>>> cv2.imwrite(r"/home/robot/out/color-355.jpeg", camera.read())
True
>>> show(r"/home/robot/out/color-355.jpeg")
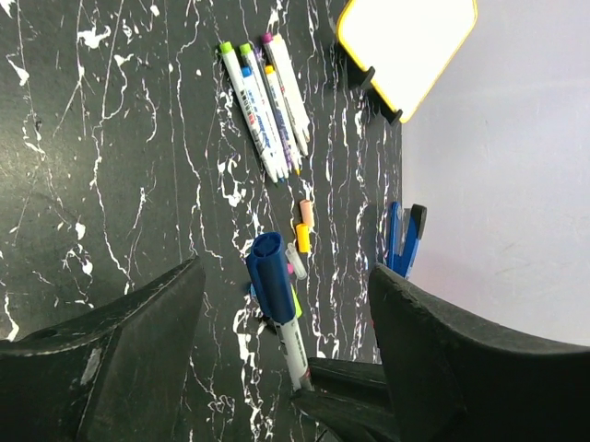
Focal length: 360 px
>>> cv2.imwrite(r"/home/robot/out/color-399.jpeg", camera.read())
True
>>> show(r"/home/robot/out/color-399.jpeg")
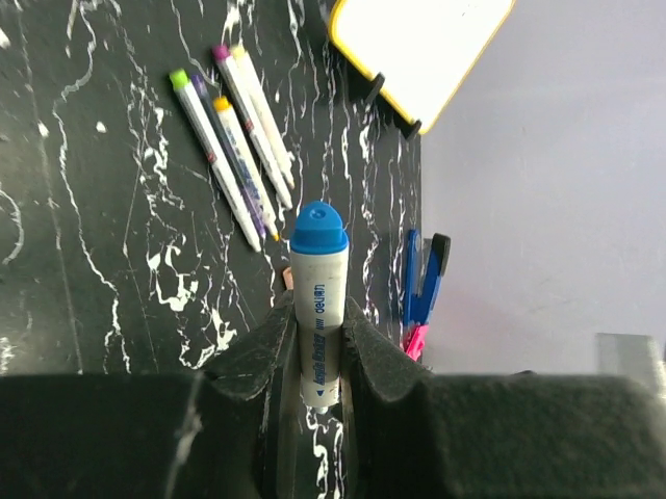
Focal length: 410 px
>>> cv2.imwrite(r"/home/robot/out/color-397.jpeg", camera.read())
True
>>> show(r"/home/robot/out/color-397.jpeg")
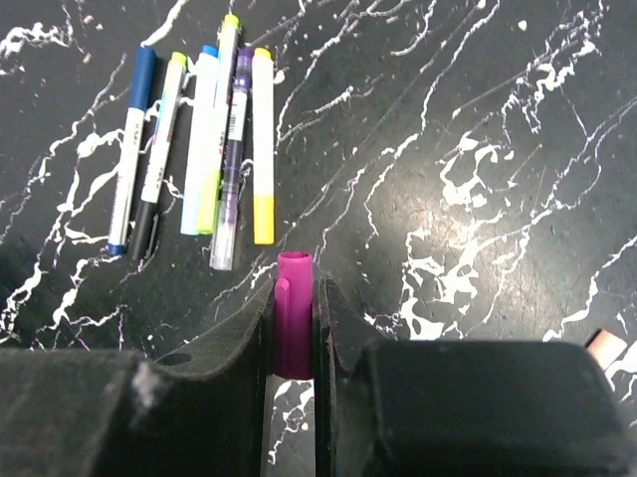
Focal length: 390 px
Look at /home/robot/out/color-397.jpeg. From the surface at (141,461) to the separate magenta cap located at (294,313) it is ten centimetres.
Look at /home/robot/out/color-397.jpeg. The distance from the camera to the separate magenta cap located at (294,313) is thirteen centimetres.
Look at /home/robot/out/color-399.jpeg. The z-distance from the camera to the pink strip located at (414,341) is sixty-eight centimetres.
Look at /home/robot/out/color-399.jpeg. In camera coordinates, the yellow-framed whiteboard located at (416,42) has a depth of forty-three centimetres.
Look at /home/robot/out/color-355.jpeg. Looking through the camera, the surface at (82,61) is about twenty centimetres away.
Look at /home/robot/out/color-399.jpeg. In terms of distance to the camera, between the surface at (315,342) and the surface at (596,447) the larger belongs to the surface at (315,342).
